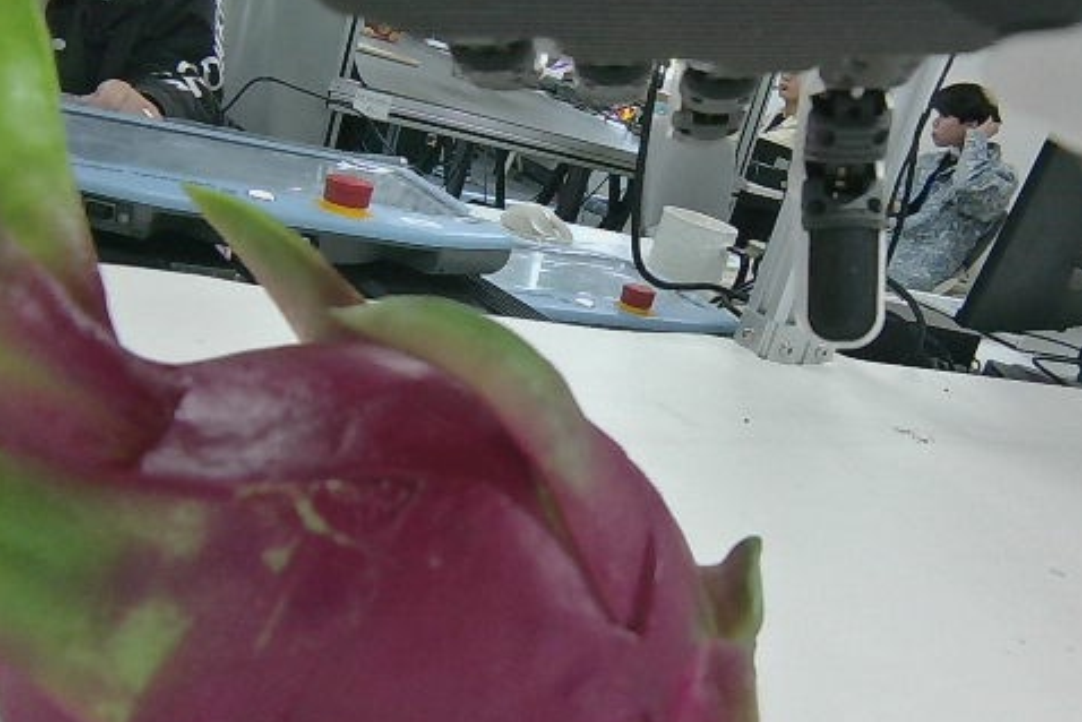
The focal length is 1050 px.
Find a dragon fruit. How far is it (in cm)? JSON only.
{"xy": [340, 655], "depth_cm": 13.4}
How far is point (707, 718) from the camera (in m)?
0.16
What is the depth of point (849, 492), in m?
0.48
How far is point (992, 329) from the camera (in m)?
0.97
